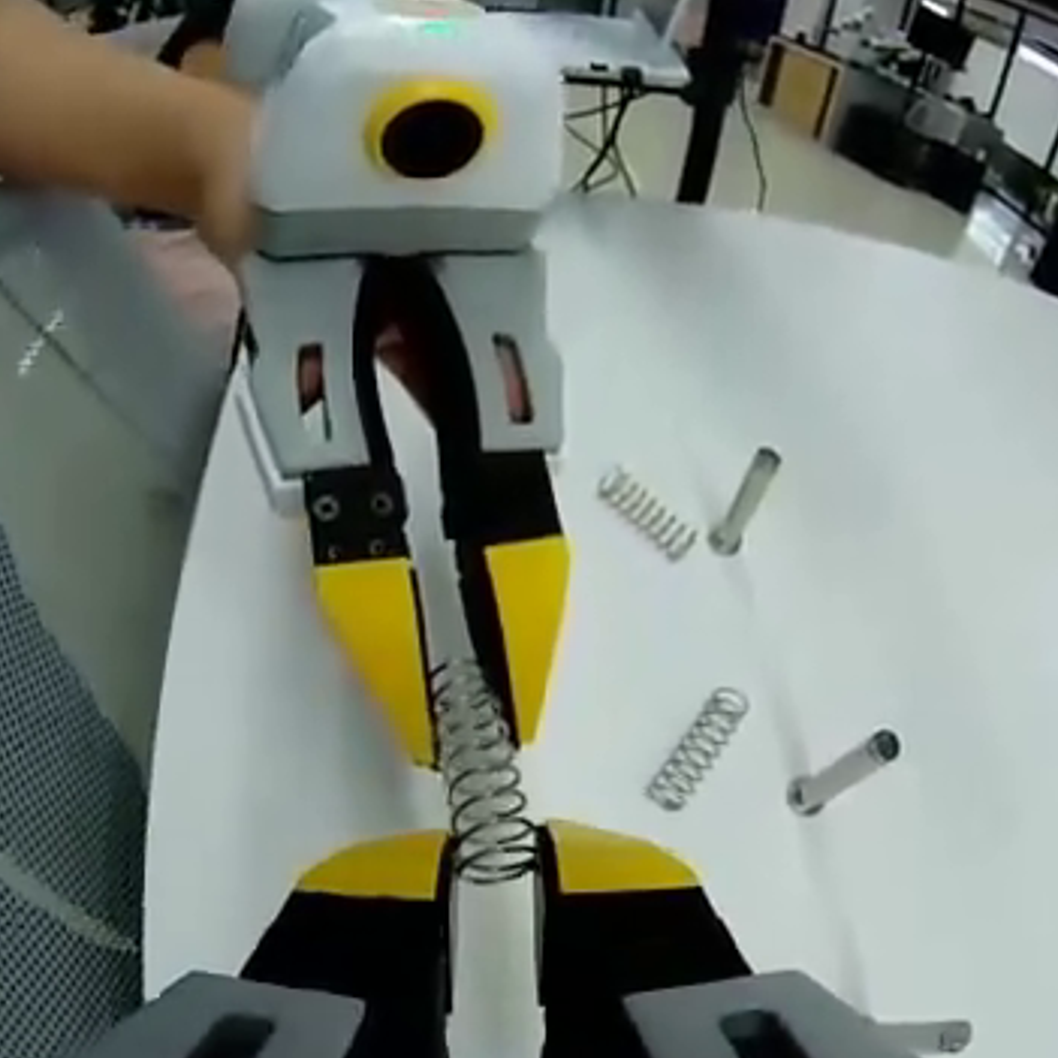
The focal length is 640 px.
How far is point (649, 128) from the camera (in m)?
3.16
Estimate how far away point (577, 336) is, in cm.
38.3
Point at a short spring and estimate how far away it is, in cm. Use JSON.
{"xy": [619, 489], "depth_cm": 29.4}
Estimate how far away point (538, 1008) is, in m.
0.17
